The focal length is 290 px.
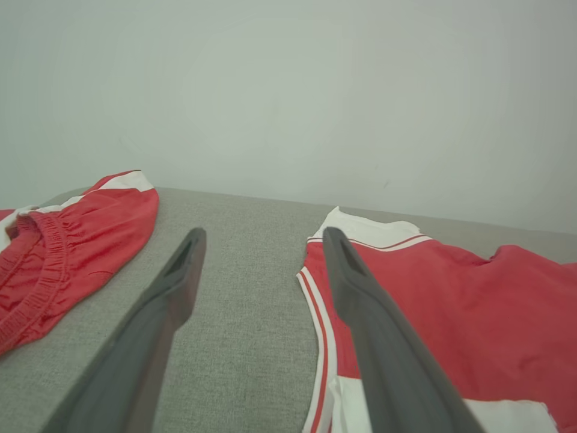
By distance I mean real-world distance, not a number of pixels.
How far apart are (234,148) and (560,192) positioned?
2.437 feet

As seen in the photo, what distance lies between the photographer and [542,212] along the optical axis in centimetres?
71.1

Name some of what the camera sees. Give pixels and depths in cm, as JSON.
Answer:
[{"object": "garment", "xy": [476, 313], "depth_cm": 28.1}]

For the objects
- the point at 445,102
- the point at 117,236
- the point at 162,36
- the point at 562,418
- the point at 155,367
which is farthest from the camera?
the point at 445,102

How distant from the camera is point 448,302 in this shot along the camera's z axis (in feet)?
0.894

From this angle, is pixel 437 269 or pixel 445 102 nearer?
pixel 437 269

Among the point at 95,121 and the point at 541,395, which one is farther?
the point at 95,121

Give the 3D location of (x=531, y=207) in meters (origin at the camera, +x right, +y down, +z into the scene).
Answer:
(0.561, -0.021, 0.703)

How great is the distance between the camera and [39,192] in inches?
24.10

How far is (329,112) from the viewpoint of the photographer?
0.588 m

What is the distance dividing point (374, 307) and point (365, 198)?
2.016ft

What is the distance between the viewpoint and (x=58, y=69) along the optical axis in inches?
20.24

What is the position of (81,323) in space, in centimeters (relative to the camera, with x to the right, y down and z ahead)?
(-16.5, 8.5, 20.9)

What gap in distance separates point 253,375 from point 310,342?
53 millimetres

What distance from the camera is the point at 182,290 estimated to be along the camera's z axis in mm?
79

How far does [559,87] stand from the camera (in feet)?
1.948

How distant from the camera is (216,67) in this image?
21.22 inches

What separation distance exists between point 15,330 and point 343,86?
59.0cm
